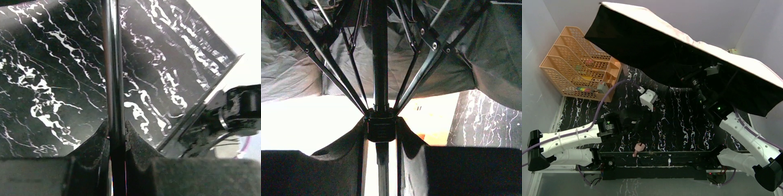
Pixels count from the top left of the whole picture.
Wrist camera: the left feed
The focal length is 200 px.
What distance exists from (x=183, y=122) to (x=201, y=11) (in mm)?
361

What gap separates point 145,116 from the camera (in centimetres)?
42.2

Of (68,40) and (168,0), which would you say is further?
(168,0)

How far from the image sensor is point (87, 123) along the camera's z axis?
0.372m

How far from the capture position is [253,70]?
1.975ft

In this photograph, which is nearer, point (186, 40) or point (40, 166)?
point (40, 166)

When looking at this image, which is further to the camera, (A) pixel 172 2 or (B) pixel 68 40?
(A) pixel 172 2

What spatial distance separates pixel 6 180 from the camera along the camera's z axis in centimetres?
3.1

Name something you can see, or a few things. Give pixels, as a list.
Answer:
- black shaft (113,58)

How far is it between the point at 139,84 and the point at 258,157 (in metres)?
0.355

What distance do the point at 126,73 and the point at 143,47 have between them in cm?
9.0

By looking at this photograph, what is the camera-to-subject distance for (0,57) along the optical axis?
1.152ft

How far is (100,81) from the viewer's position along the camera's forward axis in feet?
1.347

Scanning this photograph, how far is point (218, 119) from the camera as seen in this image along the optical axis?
423 mm

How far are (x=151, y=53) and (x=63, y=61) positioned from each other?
0.683ft

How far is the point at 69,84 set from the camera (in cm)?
38.3

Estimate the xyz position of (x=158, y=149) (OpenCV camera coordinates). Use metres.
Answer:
(0.057, 0.108, 0.409)

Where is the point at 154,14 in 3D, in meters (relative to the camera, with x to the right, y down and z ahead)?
(0.062, -0.223, 0.529)
